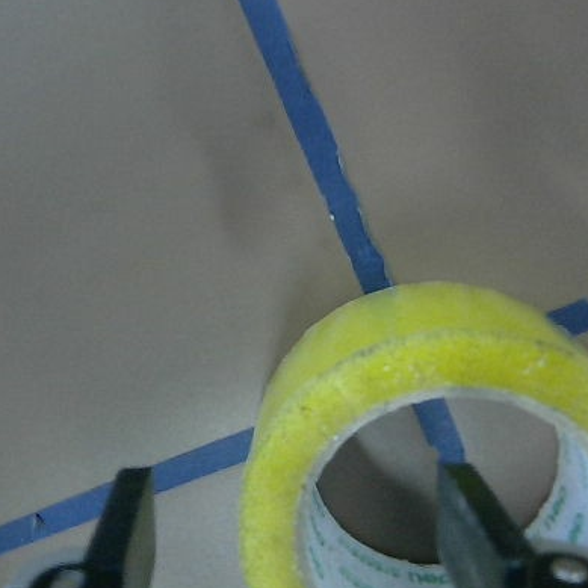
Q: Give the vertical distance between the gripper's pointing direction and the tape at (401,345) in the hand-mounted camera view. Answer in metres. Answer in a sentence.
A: In end-effector coordinates, the vertical delta from the gripper's pointing axis to the tape at (401,345) is 0.033m up.
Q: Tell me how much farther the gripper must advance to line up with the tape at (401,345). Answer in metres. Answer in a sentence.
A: Along the gripper's pointing direction, the tape at (401,345) lies ahead of the fingertips by 0.010m.
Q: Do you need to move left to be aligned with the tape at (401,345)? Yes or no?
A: no
